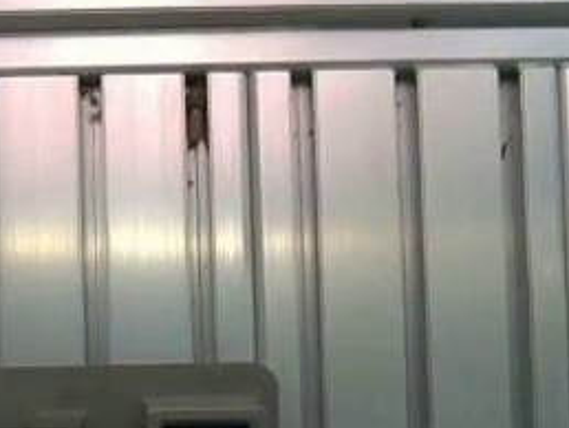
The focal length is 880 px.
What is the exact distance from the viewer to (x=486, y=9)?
35.9 cm

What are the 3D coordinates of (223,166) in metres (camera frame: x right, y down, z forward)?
(-0.024, -0.017, 0.336)

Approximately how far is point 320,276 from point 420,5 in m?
0.111

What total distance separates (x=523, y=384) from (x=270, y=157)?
0.427ft

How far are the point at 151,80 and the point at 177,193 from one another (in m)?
0.044

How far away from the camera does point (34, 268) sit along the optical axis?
0.320 m

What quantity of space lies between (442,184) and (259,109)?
0.247ft

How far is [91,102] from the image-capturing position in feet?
1.106

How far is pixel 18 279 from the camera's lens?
318mm

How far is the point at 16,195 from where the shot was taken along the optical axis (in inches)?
12.74

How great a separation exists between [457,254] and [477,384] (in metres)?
0.050

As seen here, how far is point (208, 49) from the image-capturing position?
0.341 m

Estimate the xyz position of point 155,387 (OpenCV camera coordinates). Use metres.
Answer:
(-0.047, 0.062, 0.309)

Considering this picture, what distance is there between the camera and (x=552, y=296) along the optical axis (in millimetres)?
345

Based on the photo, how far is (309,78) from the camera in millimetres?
348

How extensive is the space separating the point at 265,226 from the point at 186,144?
0.141ft

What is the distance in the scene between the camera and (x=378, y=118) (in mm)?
347

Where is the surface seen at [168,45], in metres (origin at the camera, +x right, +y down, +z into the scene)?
(-0.044, -0.063, 0.339)
